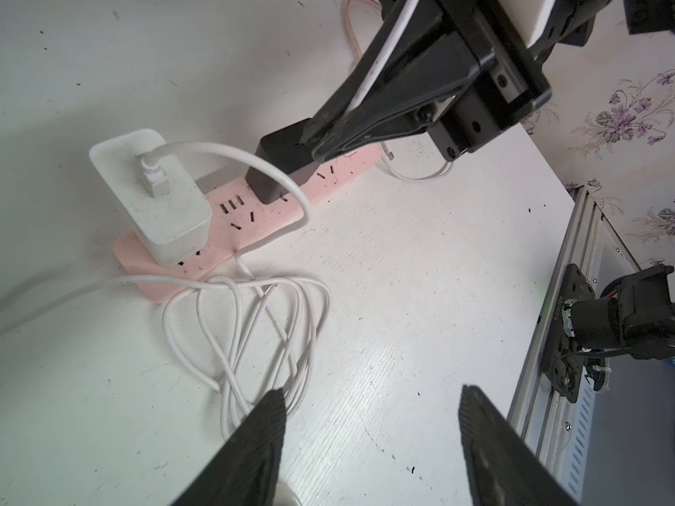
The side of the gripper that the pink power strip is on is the left.
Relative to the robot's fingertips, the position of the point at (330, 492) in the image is lower.
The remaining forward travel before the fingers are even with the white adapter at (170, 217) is 7.6 centimeters.
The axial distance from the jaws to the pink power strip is 14.2 centimeters.
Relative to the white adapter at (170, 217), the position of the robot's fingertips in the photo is lower.
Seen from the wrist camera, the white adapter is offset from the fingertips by 10.2 centimeters left.
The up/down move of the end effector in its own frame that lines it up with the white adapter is 2.5 centimeters up.
